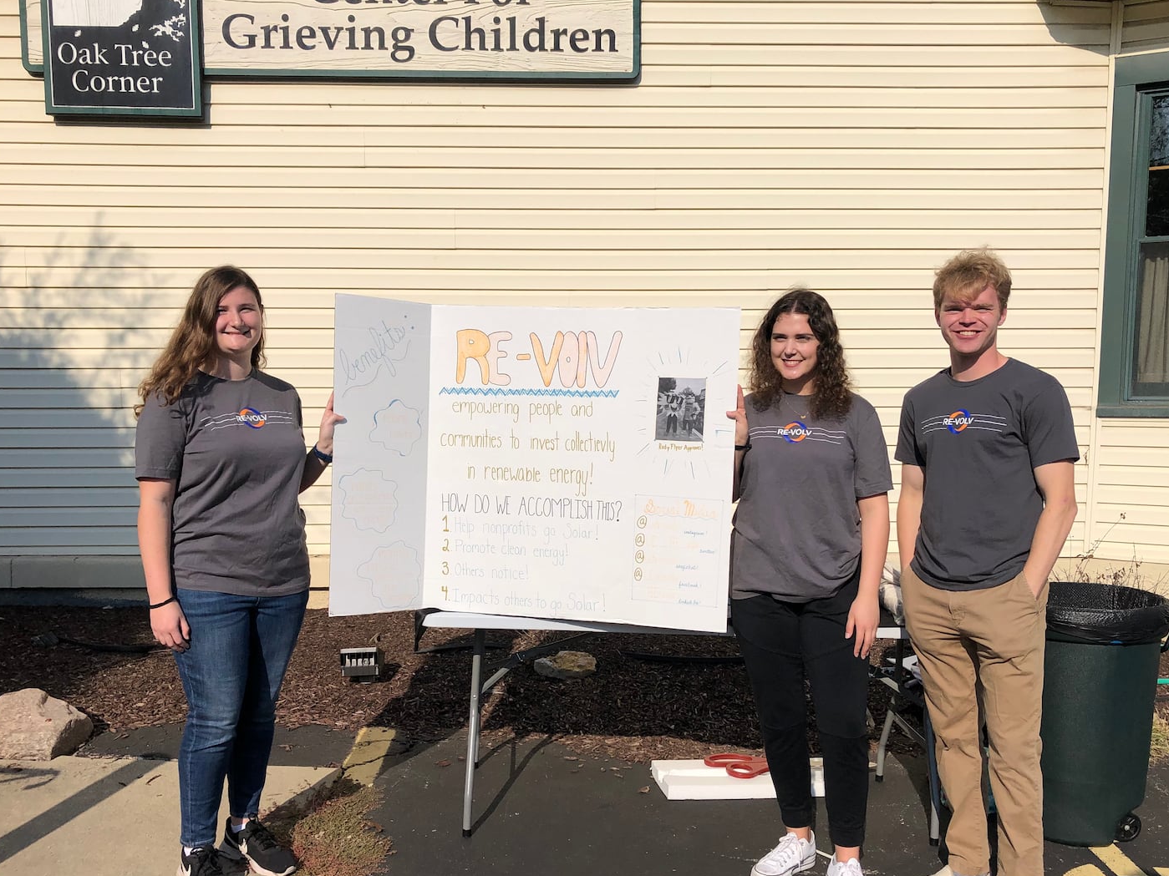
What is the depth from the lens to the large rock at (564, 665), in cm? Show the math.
Opposite edges: (533, 667), (596, 663)
Physical size across the view ~ 38.6 cm
Apparent size = sqrt((596 - 533)**2 + (667 - 663)**2) = 63 px
Focal length ~ 940 px
Distance from the camera = focal length * physical size / apparent size = 940 * 38.6 / 63 = 575.9 cm
